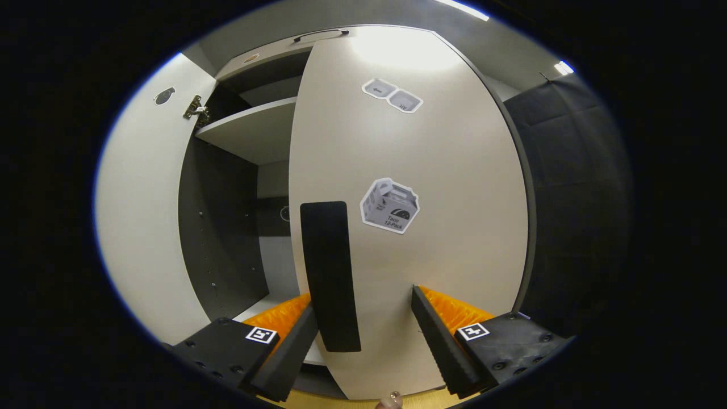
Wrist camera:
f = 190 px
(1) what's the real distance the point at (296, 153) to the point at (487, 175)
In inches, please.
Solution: 7.0in
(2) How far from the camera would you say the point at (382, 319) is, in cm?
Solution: 13.7cm
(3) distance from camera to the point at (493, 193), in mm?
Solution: 140mm
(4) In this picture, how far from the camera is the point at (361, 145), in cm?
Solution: 14.2cm
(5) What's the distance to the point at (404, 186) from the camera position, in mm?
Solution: 141mm
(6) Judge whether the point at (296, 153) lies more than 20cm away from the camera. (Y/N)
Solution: N
